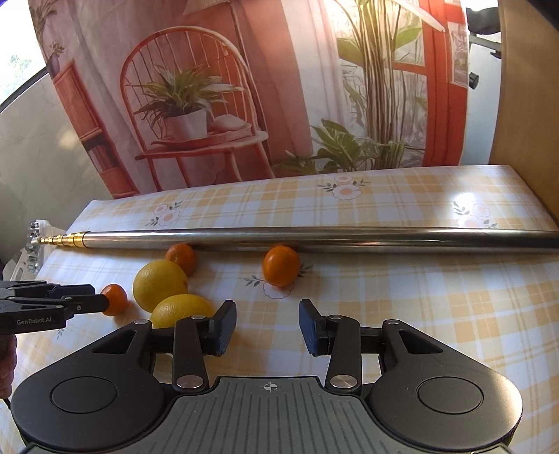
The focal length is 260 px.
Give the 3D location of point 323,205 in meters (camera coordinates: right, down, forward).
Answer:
(0.070, -0.049, 0.326)

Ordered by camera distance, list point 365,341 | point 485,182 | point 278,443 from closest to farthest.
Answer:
point 278,443 < point 365,341 < point 485,182

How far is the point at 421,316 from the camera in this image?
19.2 centimetres

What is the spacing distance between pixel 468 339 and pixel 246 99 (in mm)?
631

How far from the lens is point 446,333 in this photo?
0.174m

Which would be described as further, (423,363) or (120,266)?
(120,266)

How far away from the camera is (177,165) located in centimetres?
76.9

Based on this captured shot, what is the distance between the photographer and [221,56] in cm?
48.4

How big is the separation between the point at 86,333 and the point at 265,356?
237 millimetres

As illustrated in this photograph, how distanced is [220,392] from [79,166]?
4.455 ft

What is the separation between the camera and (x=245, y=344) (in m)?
0.220

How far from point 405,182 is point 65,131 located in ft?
4.317

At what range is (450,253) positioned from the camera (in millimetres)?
218

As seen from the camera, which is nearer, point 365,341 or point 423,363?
point 423,363

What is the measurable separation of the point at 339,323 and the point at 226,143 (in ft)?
2.185

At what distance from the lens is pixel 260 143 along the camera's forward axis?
65.2 cm

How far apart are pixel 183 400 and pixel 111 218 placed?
0.501m

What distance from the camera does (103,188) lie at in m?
1.115

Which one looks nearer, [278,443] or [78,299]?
[278,443]

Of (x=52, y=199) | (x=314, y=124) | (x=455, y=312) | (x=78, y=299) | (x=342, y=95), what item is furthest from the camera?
(x=52, y=199)

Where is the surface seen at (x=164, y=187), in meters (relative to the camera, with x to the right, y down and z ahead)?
(-0.366, -0.200, 0.859)

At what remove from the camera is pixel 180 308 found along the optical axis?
0.661ft

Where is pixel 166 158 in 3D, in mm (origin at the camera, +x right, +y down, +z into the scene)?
(-324, -274, 756)
